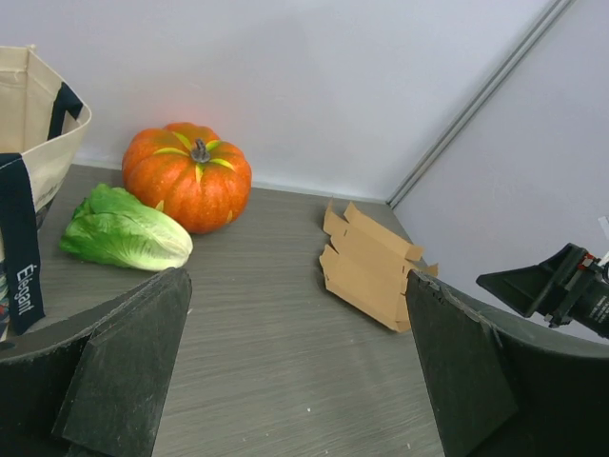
Prompt: The lettuce is the destination. Which way should the cardboard at (366,261) be pushed: left or right?
Response: left

Prompt: Which way does the cardboard at (366,261) need to move relative to the camera to reach the lettuce, farther or closer?
Response: closer

Prompt: Looking at this image, is the lettuce too wide for a gripper whose fingers open to 15 cm?
Response: no

